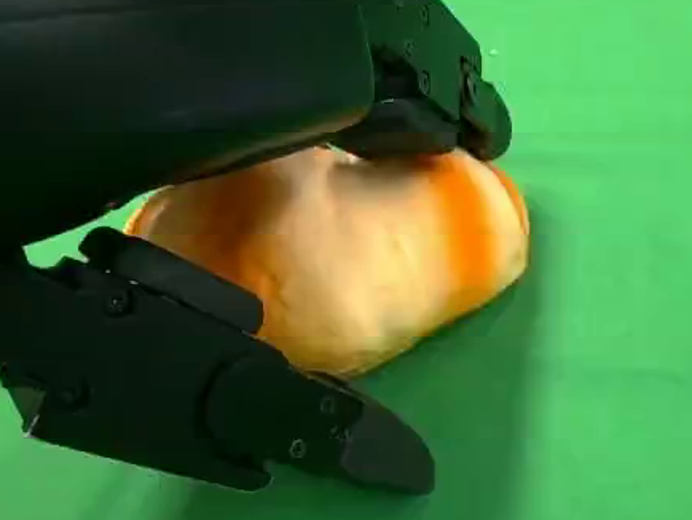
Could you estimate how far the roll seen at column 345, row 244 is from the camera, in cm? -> 14.0 cm
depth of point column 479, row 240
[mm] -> 153 mm
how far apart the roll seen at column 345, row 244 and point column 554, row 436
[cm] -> 6.3 cm
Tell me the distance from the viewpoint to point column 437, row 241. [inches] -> 5.8 in
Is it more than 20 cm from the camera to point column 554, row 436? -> No
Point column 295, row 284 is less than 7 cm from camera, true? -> No
